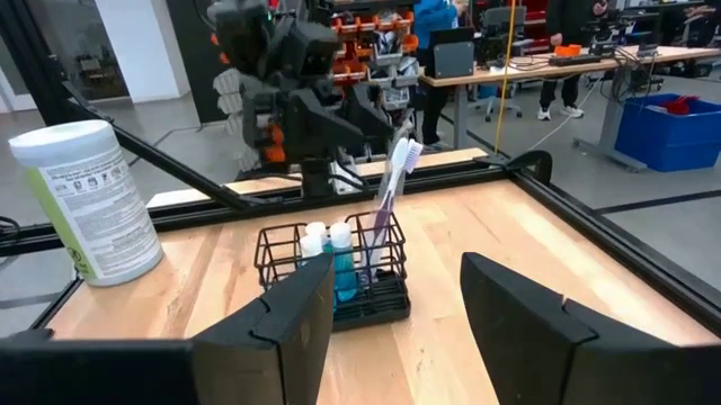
Input: How far must I push the gripper forward so the fingertips line up with the white cap at (339,228)?
A. 26.0 centimetres
B. 45.4 centimetres
Output: A. 26.0 centimetres
Input: What is the depth value of the small blue bottle at (346,281)?
A. 81.6 centimetres
B. 170.3 centimetres
C. 355.4 centimetres
D. 39.1 centimetres
Output: D. 39.1 centimetres
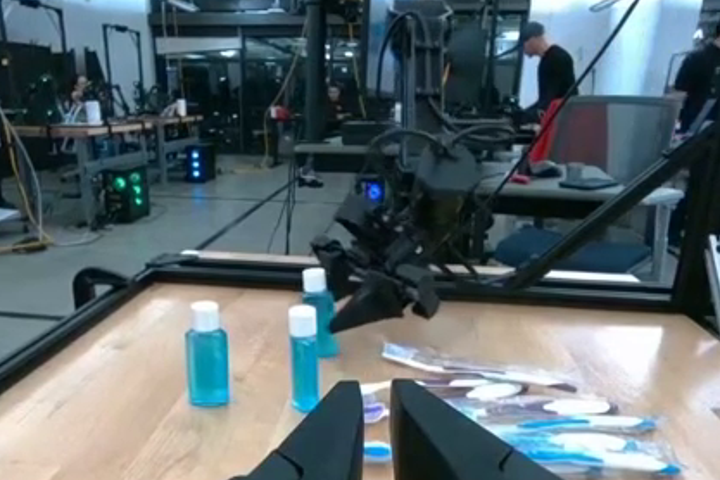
Input: How far must I push the gripper forward so the fingertips line up with the blue bottle at (206,339)?
A. 19.5 centimetres
B. 32.8 centimetres
C. 55.1 centimetres
D. 11.6 centimetres
Output: B. 32.8 centimetres
Input: What is the depth value of the white cap at (303,313)?
A. 45.1 centimetres
B. 86.0 centimetres
C. 12.4 centimetres
D. 23.7 centimetres
Output: A. 45.1 centimetres
